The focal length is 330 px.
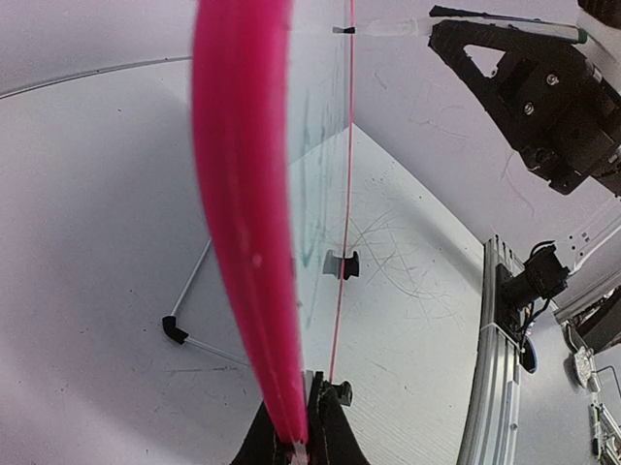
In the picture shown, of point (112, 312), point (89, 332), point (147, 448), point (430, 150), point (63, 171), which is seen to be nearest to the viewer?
point (147, 448)

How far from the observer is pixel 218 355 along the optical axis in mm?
258

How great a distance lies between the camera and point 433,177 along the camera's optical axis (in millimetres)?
712

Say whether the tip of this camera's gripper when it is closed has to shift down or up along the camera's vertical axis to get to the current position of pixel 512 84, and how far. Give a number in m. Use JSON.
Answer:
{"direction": "up", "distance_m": 0.128}

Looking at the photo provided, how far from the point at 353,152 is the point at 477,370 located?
0.44 m

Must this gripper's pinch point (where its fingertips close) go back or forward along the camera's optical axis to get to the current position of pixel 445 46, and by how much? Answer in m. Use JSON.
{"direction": "forward", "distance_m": 0.037}

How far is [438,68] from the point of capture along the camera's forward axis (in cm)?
59.9

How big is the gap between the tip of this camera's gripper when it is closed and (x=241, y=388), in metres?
0.18

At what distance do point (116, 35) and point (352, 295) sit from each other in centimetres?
52.4

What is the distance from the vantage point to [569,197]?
56.9 centimetres

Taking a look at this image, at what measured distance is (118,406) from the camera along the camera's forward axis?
0.620 ft

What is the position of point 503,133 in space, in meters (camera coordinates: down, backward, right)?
(-0.050, -0.150, 0.108)

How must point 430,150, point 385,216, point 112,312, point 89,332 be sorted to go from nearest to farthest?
point 89,332
point 112,312
point 385,216
point 430,150

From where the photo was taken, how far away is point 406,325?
388mm

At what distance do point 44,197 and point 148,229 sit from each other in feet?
0.38

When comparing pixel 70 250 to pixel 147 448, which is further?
pixel 70 250

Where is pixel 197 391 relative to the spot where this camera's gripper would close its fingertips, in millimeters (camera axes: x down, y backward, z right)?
(78, -134, -82)

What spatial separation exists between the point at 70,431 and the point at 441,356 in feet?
1.36

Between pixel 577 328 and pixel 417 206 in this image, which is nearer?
pixel 417 206

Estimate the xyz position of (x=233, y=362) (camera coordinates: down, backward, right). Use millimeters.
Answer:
(116, -259, -58)

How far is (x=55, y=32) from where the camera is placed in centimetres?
31.3

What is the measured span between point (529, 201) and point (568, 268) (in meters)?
0.24

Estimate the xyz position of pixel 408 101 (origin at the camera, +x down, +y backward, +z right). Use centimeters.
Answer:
(-27.2, -66.0, 23.0)

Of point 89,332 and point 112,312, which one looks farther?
point 112,312

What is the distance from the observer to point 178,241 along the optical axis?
30.7cm

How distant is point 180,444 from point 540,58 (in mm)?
324

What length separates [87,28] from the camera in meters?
0.35
